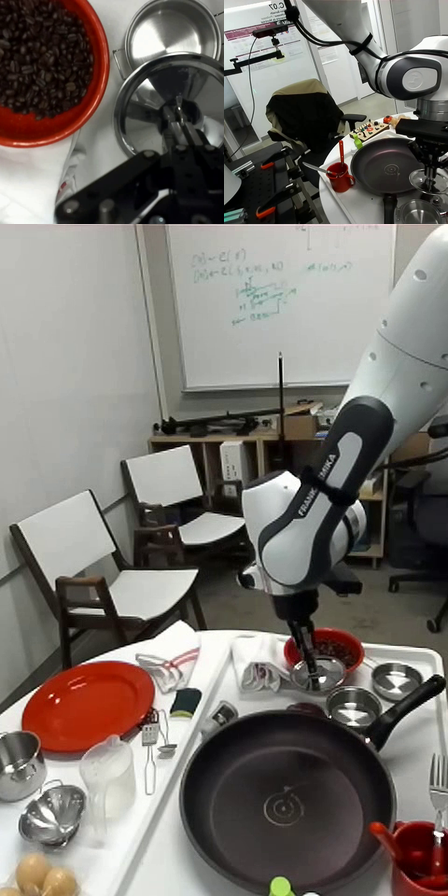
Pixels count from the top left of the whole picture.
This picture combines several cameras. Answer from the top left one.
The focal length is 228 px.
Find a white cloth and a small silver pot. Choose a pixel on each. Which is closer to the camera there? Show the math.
White cloth: pixel (1, 180), depth: about 23.2 cm
Small silver pot: pixel (167, 31), depth: about 26.0 cm
Depths: 23.2 < 26.0
Answer: white cloth
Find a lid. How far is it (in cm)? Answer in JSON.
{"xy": [216, 90], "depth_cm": 18.1}
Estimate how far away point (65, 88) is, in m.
0.245
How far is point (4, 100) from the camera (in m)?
0.243
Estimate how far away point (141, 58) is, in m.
0.260
